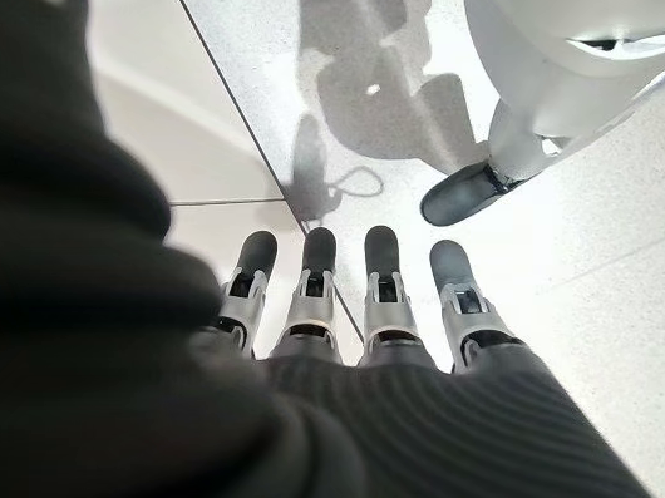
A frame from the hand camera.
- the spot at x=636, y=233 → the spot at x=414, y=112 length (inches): 13.1
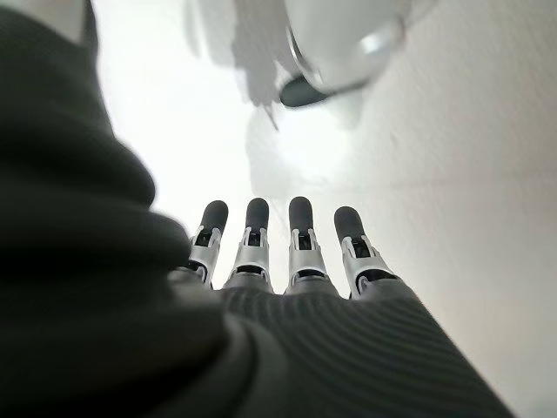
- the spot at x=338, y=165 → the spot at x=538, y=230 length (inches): 18.3
